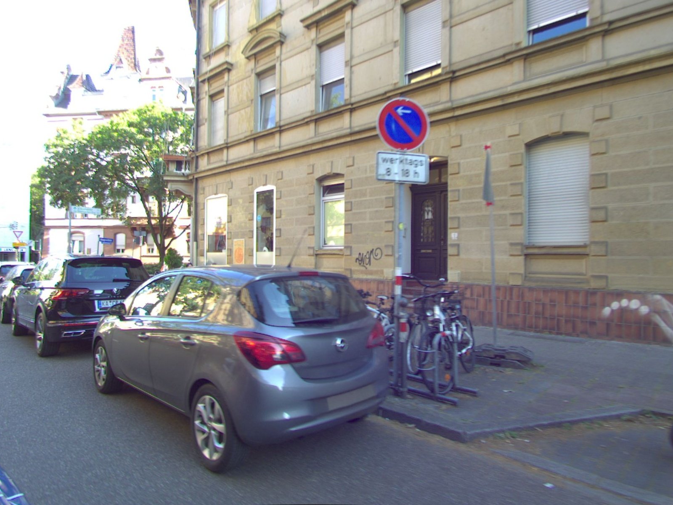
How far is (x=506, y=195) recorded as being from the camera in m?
8.72

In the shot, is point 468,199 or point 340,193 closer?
point 468,199

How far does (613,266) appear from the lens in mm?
7549

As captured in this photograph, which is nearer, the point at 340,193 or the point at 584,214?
the point at 584,214

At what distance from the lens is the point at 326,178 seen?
12150 millimetres

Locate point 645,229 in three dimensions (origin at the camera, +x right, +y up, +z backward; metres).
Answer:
(5.10, 0.37, -7.25)

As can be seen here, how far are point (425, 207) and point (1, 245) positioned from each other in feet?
251

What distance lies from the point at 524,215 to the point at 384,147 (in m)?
5.05

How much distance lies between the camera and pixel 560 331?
7.86 metres

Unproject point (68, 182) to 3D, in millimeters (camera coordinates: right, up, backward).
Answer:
(-18875, 4764, -28510)

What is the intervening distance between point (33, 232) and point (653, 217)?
88.8 meters

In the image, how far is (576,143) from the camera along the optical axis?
817 cm

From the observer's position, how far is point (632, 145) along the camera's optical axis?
24.3 feet

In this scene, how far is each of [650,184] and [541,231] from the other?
1.83 metres

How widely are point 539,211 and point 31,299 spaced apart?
31.4 feet

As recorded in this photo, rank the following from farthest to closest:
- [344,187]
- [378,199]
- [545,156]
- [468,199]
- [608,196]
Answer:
[344,187] → [378,199] → [468,199] → [545,156] → [608,196]

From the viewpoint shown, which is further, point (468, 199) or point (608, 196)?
point (468, 199)

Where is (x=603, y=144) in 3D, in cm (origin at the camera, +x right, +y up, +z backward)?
(469, 184, -766)

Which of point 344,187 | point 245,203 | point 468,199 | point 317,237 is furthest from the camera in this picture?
point 245,203

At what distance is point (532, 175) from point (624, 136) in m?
1.58

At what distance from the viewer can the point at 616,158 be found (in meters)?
7.54

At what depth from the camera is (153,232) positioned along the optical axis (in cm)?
3497

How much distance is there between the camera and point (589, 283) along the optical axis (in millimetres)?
7751
